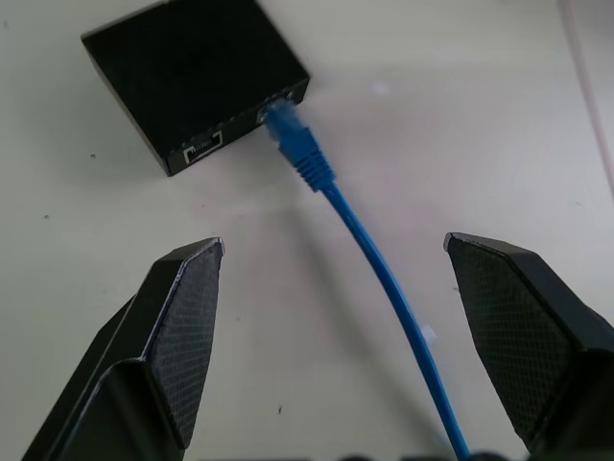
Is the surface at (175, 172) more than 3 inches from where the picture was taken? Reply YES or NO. YES.
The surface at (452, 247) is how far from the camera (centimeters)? 9.9 centimeters.
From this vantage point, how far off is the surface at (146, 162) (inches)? 5.0 inches.
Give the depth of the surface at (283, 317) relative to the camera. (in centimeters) 12.2 centimeters.
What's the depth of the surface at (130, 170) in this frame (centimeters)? 12.5 centimeters.
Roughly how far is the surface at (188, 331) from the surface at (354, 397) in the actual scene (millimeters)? 69 millimeters.
